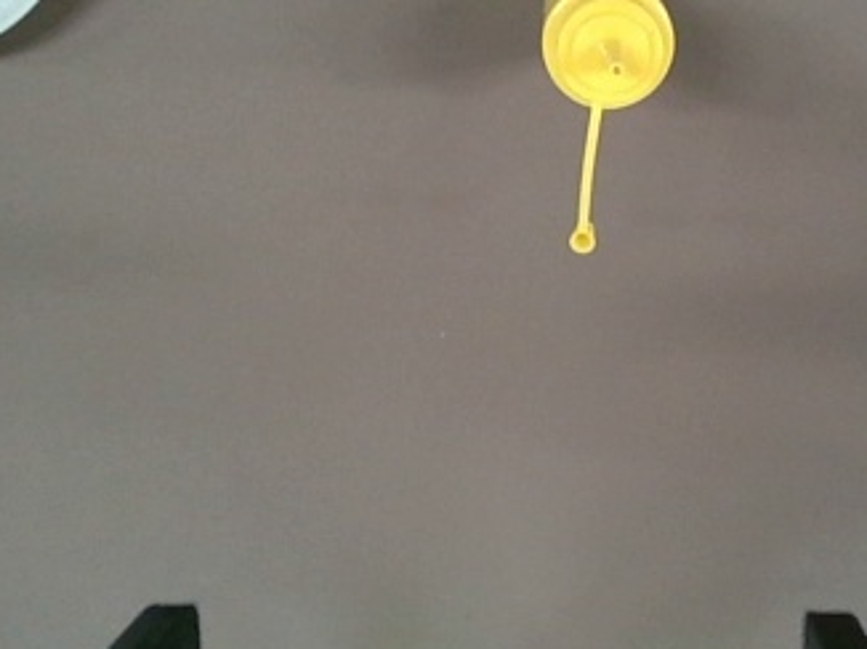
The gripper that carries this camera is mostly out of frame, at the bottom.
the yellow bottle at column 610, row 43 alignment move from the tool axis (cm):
right: 2.4, up: 11.2
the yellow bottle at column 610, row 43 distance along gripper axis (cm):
21.2
